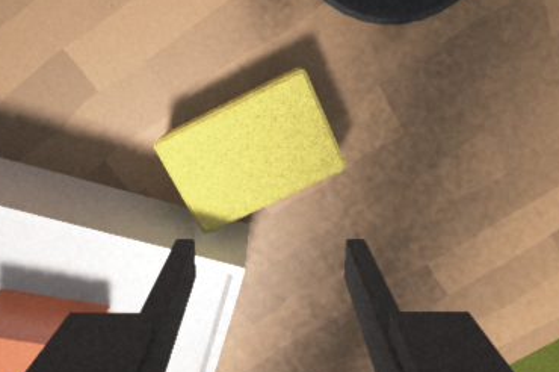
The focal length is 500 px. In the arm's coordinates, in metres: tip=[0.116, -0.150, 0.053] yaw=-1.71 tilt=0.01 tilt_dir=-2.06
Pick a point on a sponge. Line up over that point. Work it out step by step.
Sponge: at (251, 150)
Going straight down, the gripper lands at: (268, 173)
Offset right in the picture ≈ -0.008 m
Offset up in the picture ≈ 0.013 m
Picture right, in the arm's axes = (cos(yaw), sin(yaw)) = (cos(-1.71), sin(-1.71)) = (-0.139, -0.990)
Picture up, in the arm's axes = (-sin(yaw), cos(yaw)) = (0.990, -0.139)
Move = offset right × picture right + offset up × picture up = -0.008 × (-0.139, -0.990) + 0.013 × (0.990, -0.139) = (0.014, 0.006) m
New position = tip + move = (0.116, -0.150) + (0.014, 0.006) = (0.130, -0.144) m
Distance to move = √(0.014² + 0.006²) = 0.015 m
Lined up already (within 0.02 m)? 0.015 < 0.02, so yes
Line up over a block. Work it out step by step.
Block: at (9, 336)
Going straight down, the gripper lands at: (268, 173)
Offset right in the picture ≈ -0.144 m
Offset up in the picture ≈ -0.089 m
Picture right, in the arm's axes = (cos(yaw), sin(yaw)) = (cos(-1.71), sin(-1.71)) = (-0.139, -0.990)
Picture up, in the arm's axes = (-sin(yaw), cos(yaw)) = (0.990, -0.139)
Move = offset right × picture right + offset up × picture up = -0.144 × (-0.139, -0.990) + (-0.089) × (0.990, -0.139) = (-0.068, 0.155) m
New position = tip + move = (0.116, -0.150) + (-0.068, 0.155) = (0.048, 0.005) m
Distance to move = √((-0.068)² + 0.155²) = 0.169 m
Lined up already (within 0.02 m)? 0.169 ≥ 0.02, so no
